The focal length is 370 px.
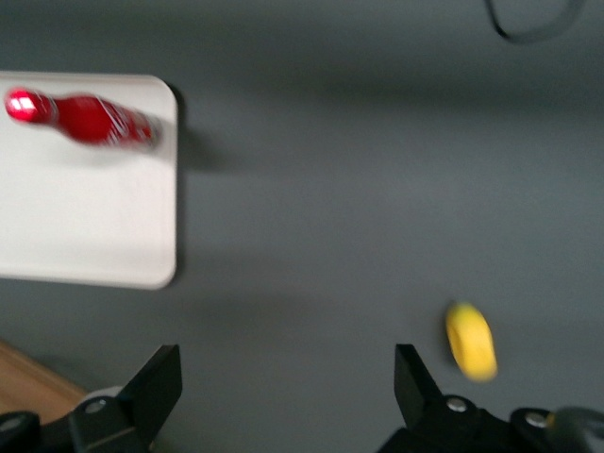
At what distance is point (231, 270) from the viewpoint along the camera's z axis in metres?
0.477

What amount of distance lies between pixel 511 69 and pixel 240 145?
342 millimetres

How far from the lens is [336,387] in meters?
0.486

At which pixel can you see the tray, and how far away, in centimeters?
(85, 226), 48.3 centimeters

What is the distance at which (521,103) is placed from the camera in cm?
43.6

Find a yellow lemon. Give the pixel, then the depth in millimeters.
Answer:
[470,341], 401 millimeters

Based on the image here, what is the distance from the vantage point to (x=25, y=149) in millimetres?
477

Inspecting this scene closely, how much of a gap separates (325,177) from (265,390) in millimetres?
296

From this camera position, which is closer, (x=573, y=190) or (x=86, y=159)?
(x=573, y=190)

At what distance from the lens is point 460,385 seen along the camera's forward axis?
47.6cm

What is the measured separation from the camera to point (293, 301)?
47.6cm

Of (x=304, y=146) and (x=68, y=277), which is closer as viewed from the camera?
(x=304, y=146)

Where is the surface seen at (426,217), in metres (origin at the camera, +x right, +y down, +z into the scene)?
(0.150, -0.012, 0.455)

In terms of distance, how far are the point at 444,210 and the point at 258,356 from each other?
0.309 meters

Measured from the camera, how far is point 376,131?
449 mm

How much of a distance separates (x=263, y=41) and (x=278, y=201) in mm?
198

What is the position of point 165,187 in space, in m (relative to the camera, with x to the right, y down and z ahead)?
(-0.182, -0.052, 0.470)

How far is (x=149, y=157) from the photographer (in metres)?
0.468
